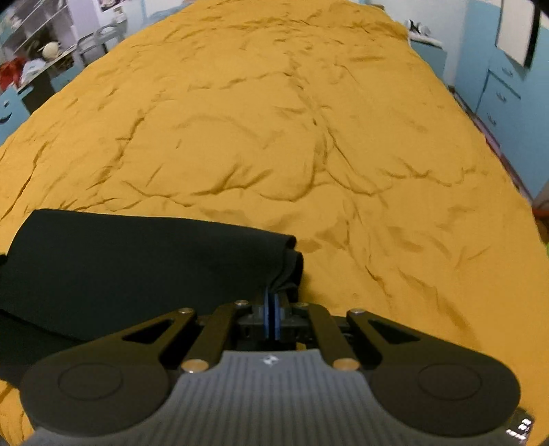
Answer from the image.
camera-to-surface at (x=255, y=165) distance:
28.2 cm.
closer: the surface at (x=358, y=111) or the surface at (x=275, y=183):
The surface at (x=275, y=183).
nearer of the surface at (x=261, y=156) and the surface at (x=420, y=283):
The surface at (x=420, y=283).
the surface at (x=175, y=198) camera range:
26.8 cm.
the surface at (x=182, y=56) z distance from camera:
66.4 cm.
